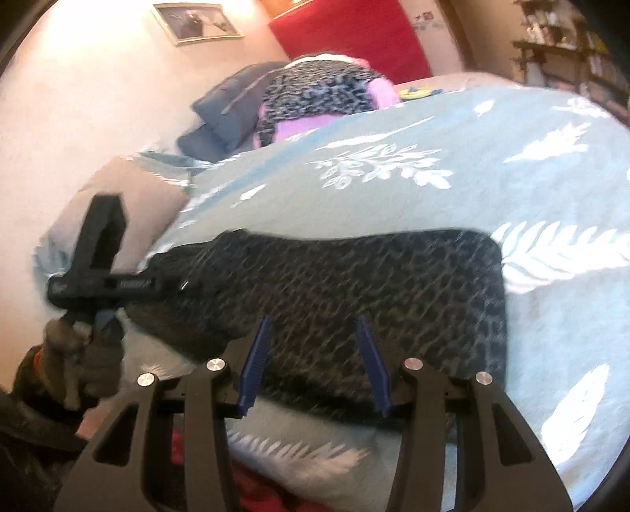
is the camera less than 30 centimeters away from the surface at <305, 389>
(Y/N)
Y
Which is further into the scene, the surface at <386, 58> or the surface at <496, 197>?
the surface at <386, 58>
I want the one farther from the camera, the surface at <380, 128> or the surface at <171, 398>.
the surface at <380, 128>
Tell me which of the surface at <446, 136> and the surface at <293, 127> sits nearer to the lens.
the surface at <446, 136>
How far from the surface at <305, 389> is the surface at <293, 127>? A rough figure will do.
113 centimeters
Let me check the distance from the surface at <446, 136> to the surface at <496, 197>. A rough figure will do.
23 centimeters
